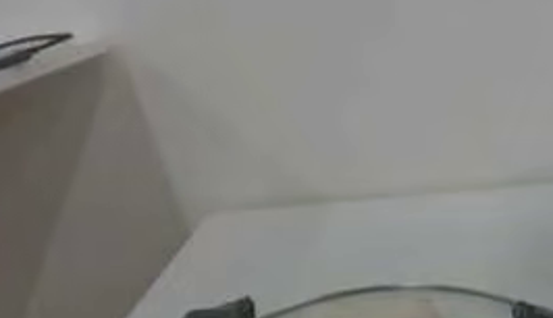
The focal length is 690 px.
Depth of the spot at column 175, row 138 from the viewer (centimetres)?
77.2
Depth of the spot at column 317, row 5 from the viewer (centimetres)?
69.5
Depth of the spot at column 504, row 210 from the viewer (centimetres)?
63.6
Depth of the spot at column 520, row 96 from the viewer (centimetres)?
67.4
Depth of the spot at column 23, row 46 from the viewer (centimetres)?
66.3
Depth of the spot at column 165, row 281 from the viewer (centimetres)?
63.2
